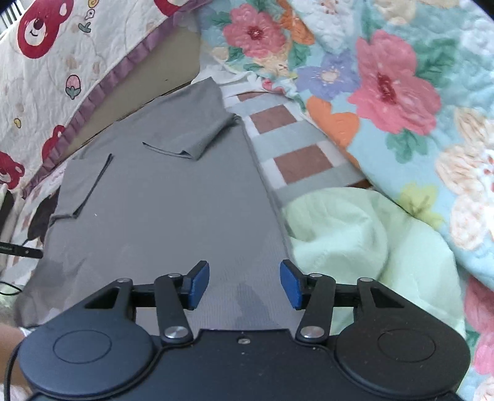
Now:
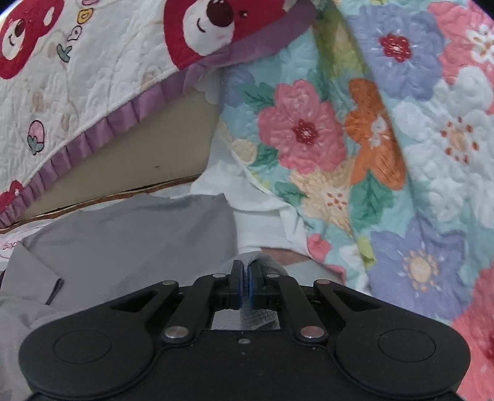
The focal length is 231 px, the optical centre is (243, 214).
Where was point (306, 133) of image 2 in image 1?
[255, 33]
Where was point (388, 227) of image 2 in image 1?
[309, 65]
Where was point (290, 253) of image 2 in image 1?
[253, 93]
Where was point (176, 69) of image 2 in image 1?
[166, 17]
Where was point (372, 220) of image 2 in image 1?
[301, 65]
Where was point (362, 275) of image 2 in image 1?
[293, 87]
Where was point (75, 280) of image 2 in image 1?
[122, 150]
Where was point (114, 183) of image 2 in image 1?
[137, 99]
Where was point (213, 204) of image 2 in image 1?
[204, 83]
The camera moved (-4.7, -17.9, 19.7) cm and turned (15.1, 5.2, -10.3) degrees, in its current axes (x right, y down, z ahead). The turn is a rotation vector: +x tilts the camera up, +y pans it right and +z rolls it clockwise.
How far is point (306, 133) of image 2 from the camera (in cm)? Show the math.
In image 1: (255, 33)
Lens distortion: too large to triangulate
Depth by eye ≈ 34.6 cm
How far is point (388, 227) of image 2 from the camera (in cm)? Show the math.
In image 1: (309, 65)
Lens distortion: too large to triangulate
Depth by eye ≈ 24.7 cm
